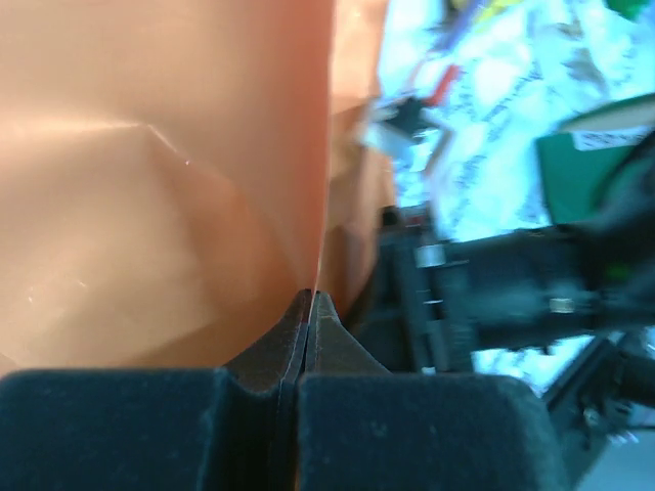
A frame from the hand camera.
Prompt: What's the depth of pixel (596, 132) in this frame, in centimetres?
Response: 36.3 centimetres

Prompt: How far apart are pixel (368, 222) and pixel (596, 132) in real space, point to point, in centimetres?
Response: 26.6 centimetres

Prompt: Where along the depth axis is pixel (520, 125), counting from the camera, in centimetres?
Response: 38.9 centimetres

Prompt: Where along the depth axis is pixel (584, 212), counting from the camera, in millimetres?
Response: 393 millimetres

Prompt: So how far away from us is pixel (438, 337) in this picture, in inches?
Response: 6.8 inches

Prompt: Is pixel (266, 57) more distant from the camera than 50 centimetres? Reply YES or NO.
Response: NO

